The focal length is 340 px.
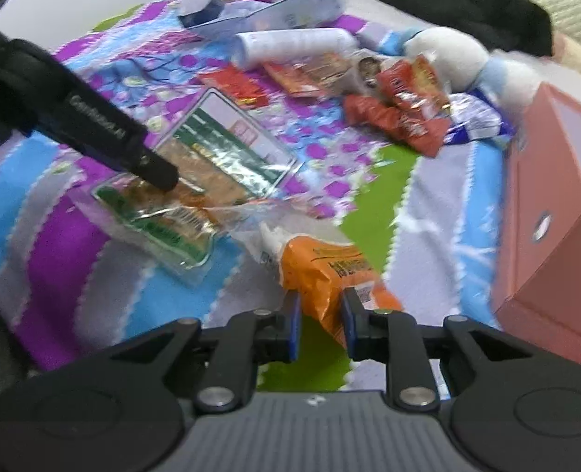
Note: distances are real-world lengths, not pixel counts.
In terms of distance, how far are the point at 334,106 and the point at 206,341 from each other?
380 millimetres

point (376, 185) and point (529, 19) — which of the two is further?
point (529, 19)

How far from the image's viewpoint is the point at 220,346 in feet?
0.259

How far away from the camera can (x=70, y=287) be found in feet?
0.712

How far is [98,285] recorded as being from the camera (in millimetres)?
215

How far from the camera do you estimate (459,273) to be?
23.9 centimetres

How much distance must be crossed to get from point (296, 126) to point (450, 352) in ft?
1.029

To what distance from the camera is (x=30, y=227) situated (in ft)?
0.777

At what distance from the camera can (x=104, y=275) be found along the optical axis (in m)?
0.217

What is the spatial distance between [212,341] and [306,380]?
110mm

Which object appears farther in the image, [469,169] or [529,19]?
[529,19]

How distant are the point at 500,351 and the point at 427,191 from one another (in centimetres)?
25.3

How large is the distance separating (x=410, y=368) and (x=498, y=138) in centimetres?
43.8

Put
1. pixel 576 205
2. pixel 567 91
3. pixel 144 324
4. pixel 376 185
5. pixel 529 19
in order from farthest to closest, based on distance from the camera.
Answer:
1. pixel 529 19
2. pixel 567 91
3. pixel 376 185
4. pixel 144 324
5. pixel 576 205

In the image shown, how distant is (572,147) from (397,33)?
479mm

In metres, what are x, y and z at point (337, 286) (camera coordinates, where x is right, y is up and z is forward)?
(0.018, -0.020, 0.134)

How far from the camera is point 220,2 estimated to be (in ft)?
1.466

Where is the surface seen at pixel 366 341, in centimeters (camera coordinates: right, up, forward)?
(2.1, -3.0, 9.3)

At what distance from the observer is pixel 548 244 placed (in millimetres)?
169

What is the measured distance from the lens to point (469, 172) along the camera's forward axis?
33.8 centimetres

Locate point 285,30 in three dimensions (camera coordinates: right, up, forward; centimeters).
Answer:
(-1.3, 30.7, 45.1)

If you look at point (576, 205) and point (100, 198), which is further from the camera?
point (100, 198)

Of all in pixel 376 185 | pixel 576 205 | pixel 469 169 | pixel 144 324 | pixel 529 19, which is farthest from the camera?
pixel 529 19
